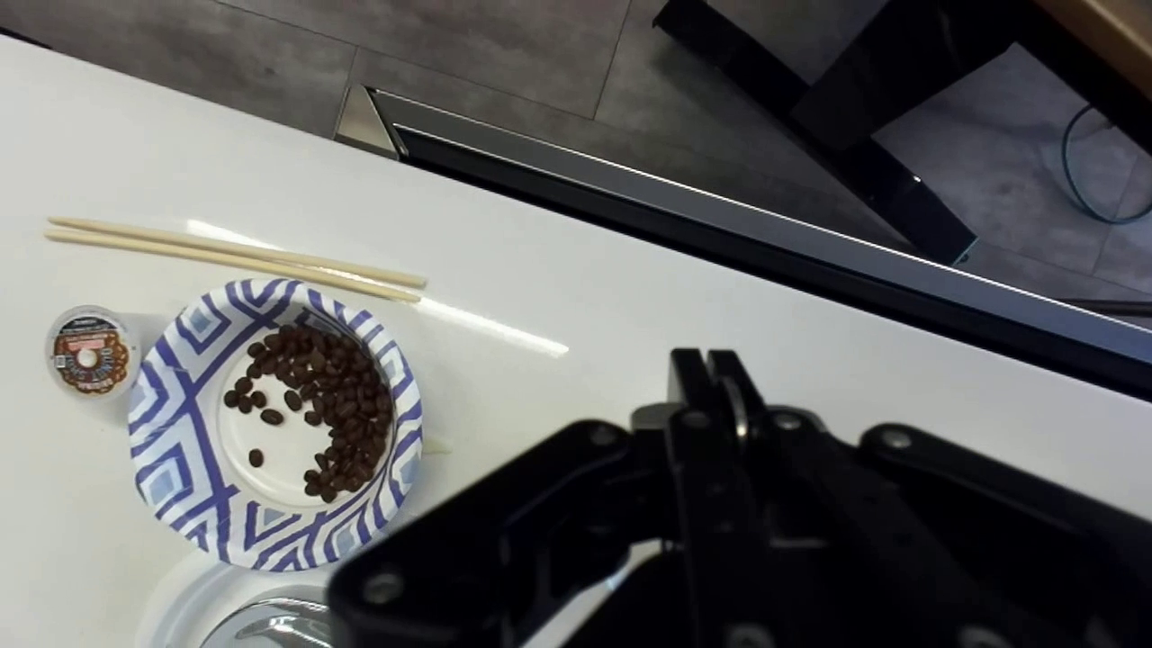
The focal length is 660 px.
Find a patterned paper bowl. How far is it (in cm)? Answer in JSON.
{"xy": [241, 511], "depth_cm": 35.5}
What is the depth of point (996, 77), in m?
1.104
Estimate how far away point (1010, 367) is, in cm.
34.4
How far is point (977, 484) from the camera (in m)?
0.106
